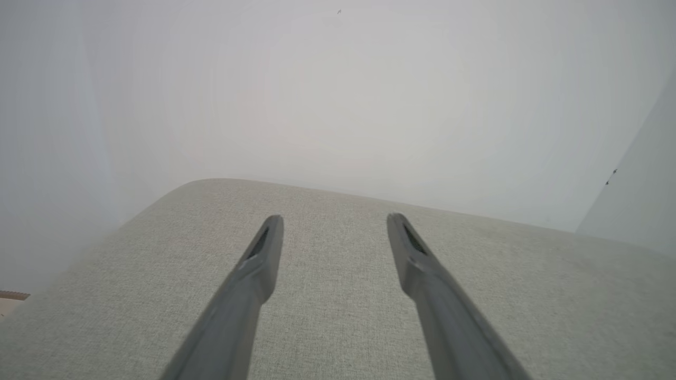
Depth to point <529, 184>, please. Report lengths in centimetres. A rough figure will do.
70 centimetres
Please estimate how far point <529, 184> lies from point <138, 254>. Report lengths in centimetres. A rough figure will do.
86 centimetres
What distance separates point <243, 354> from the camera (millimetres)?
64 millimetres
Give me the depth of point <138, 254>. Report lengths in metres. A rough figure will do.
0.30 metres
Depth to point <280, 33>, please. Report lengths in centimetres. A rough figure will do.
56 centimetres
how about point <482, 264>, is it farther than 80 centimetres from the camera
no
